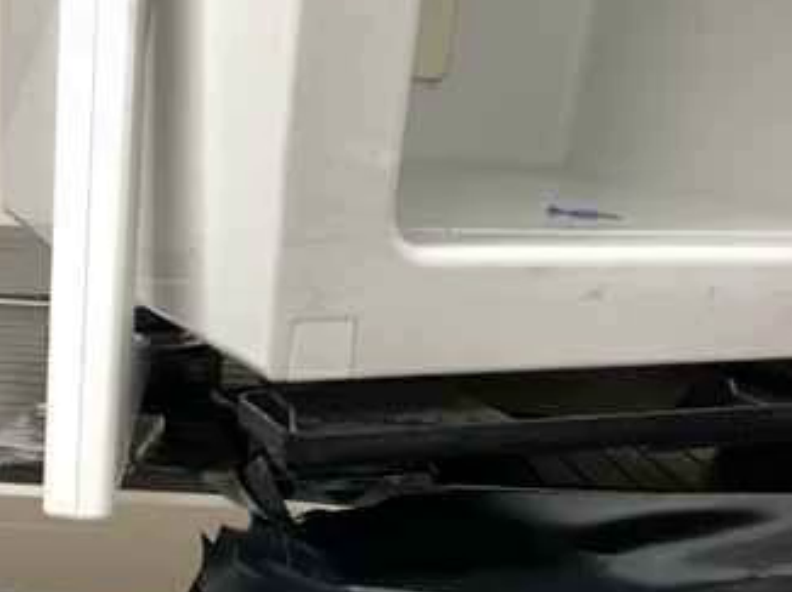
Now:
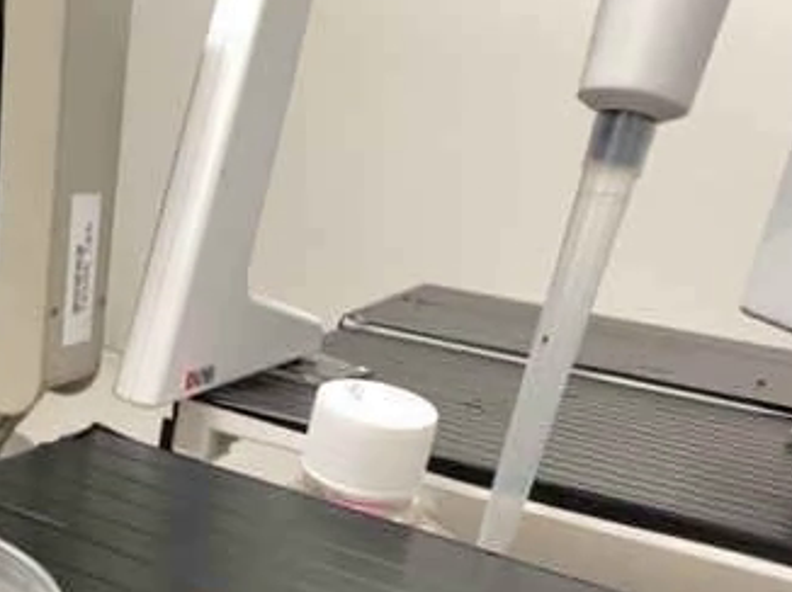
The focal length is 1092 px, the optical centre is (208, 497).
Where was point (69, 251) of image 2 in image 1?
out of view
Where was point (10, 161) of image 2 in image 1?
out of view
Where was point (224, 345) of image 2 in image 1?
out of view
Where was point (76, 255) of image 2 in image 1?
out of view
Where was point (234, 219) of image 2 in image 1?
out of view
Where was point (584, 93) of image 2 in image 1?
out of view
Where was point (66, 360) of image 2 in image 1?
out of view
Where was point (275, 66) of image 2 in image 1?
out of view
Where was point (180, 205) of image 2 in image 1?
out of view
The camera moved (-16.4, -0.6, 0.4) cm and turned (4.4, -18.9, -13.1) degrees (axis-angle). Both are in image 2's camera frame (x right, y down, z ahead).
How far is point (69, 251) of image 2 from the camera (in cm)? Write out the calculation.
In image 1: out of view, so can't triangulate
Estimated depth ≈ 40.5 cm
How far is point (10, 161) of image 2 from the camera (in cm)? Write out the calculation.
In image 1: out of view, so can't triangulate
Estimated depth ≈ 38.7 cm
